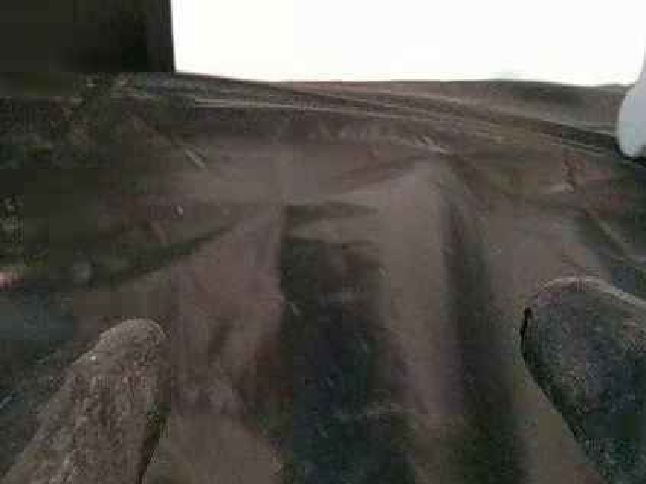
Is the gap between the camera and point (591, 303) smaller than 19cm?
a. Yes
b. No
a.
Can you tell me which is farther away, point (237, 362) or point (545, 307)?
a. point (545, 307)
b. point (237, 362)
b.
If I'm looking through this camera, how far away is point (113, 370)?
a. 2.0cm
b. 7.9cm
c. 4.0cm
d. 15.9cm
b.
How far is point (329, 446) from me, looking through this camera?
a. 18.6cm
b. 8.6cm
a.
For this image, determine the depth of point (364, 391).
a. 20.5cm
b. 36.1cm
a.
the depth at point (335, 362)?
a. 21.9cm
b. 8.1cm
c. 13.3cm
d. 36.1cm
a.
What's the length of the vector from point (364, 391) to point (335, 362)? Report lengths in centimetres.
1.8cm
